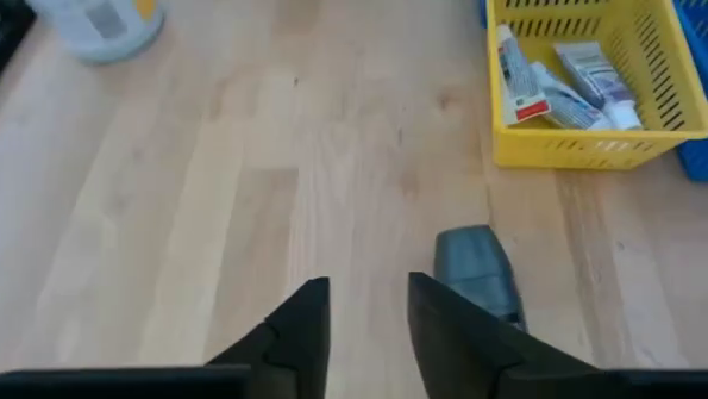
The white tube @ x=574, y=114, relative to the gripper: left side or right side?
Right
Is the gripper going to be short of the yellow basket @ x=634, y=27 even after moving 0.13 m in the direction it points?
Yep
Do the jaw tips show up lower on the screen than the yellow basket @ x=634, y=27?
Yep
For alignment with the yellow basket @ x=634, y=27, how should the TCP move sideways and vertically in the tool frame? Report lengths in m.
Right by 0.206 m; up by 0.090 m
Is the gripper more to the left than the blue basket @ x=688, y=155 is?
Yep
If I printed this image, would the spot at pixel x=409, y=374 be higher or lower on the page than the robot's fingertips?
Lower
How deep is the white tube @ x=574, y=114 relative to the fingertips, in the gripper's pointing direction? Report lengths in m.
Roughly 0.174 m
